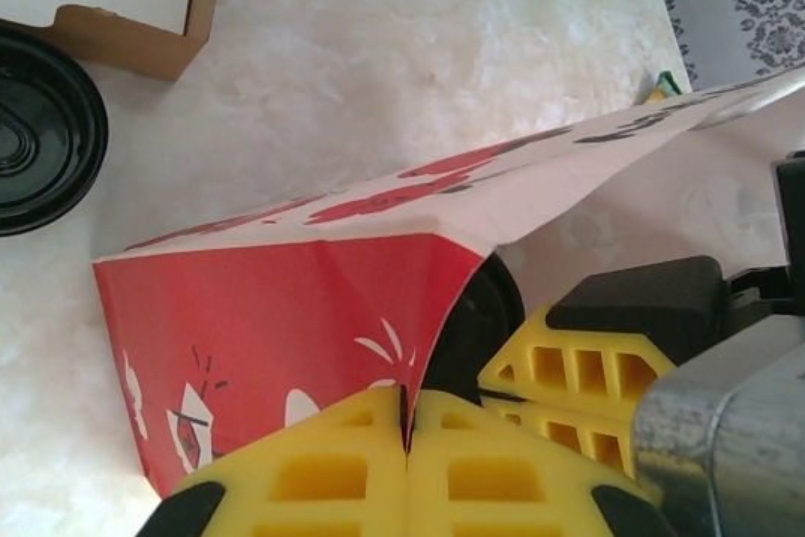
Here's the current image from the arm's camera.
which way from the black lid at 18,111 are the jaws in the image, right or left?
right
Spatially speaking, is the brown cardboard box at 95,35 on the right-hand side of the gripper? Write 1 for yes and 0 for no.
0
